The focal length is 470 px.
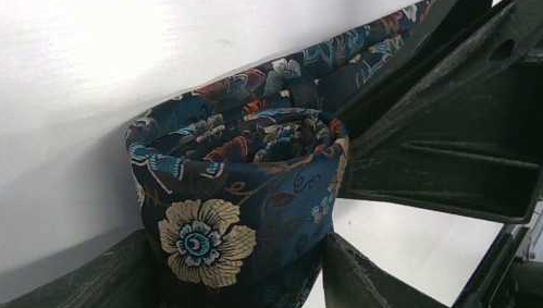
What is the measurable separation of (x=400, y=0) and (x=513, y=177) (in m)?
0.180

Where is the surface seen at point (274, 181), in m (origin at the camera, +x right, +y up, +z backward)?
(0.001, -0.007, -0.114)

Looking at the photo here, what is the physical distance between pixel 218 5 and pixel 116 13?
48 millimetres

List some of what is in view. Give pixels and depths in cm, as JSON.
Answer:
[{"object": "coil", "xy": [223, 169], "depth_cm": 11.3}]

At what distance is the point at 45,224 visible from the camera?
0.433 ft

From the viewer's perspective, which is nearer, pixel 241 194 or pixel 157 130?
pixel 241 194

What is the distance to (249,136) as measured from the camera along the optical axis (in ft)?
0.510

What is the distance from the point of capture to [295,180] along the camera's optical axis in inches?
4.63

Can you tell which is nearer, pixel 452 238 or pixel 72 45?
pixel 72 45

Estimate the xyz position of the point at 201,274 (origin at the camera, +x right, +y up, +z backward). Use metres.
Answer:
(-0.019, -0.032, -0.122)

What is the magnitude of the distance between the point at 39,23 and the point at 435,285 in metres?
0.336

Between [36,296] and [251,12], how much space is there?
15.1 cm

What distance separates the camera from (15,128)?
5.00 inches

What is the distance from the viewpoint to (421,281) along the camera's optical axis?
1.133ft

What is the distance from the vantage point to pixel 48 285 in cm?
9.3

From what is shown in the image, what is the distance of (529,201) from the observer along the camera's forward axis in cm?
18.2

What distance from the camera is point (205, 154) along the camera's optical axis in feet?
0.486

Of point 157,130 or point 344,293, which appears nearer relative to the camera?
point 344,293
